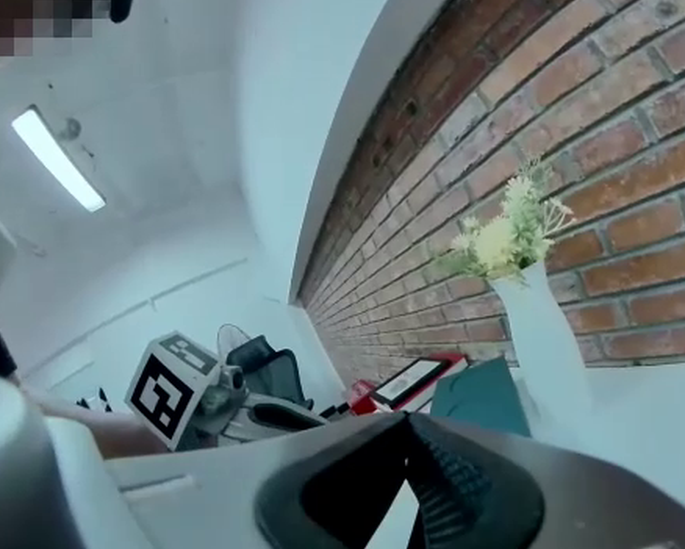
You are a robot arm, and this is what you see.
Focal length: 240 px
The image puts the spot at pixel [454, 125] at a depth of 1.3 feet.
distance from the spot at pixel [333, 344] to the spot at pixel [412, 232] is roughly 5.5 feet
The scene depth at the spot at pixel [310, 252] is 4.7 feet.
